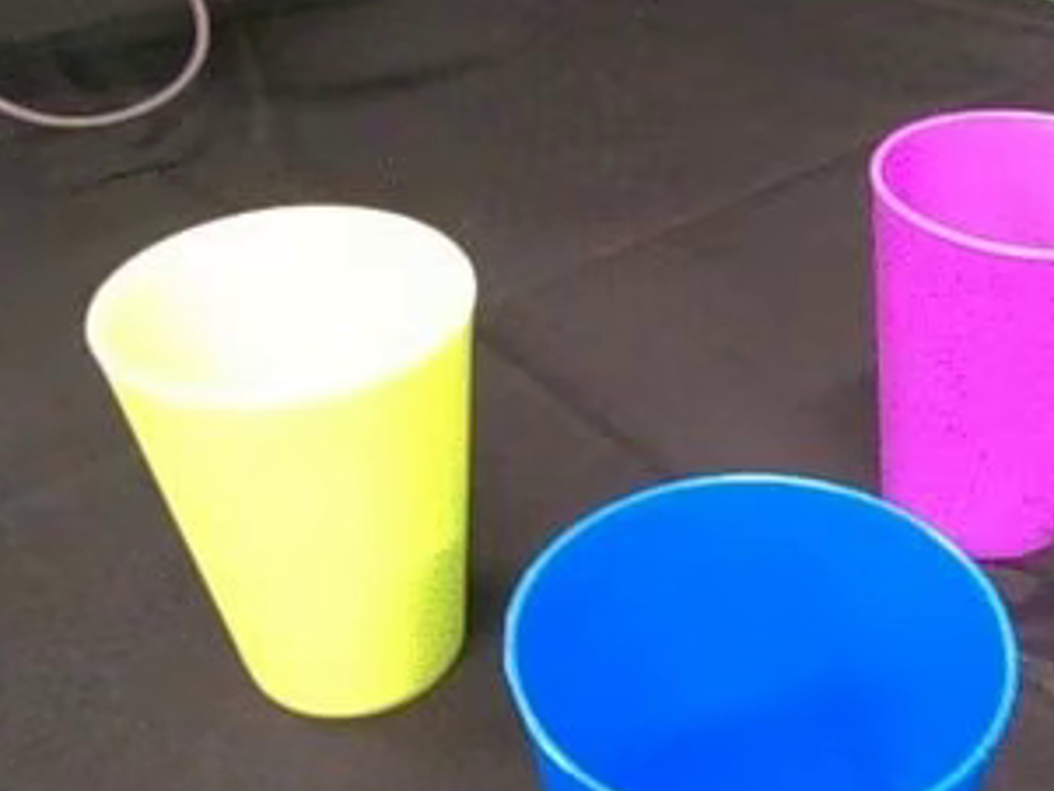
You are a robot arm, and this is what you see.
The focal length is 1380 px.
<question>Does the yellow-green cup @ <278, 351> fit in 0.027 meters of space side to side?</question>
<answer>No</answer>
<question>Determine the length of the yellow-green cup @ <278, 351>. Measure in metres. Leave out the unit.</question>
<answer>0.093</answer>
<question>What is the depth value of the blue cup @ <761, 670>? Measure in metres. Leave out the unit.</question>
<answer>0.217</answer>
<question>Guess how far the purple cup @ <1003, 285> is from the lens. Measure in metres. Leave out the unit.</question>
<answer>0.254</answer>
